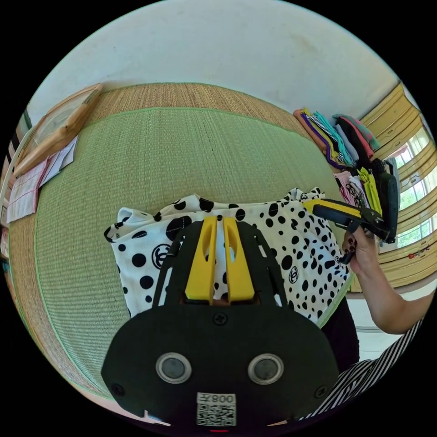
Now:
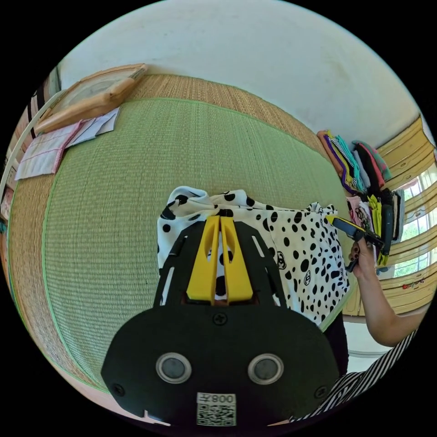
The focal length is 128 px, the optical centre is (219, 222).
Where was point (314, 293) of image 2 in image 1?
[304, 289]
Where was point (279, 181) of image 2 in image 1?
[245, 173]
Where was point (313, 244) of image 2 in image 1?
[296, 237]
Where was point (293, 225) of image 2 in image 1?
[268, 219]
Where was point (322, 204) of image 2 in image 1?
[304, 189]
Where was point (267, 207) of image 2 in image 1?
[230, 206]
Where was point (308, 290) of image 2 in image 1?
[297, 287]
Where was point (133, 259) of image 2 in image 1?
[101, 280]
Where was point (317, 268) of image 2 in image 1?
[306, 262]
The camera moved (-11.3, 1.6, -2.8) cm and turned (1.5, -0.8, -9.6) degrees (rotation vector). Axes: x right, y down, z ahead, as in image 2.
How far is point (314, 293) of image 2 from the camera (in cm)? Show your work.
Same point in image 1: (304, 289)
Lens distortion: too large to triangulate
Depth ≈ 37.7 cm
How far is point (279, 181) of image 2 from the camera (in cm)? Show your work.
Same point in image 1: (245, 173)
Lens distortion: too large to triangulate
Depth ≈ 46.0 cm
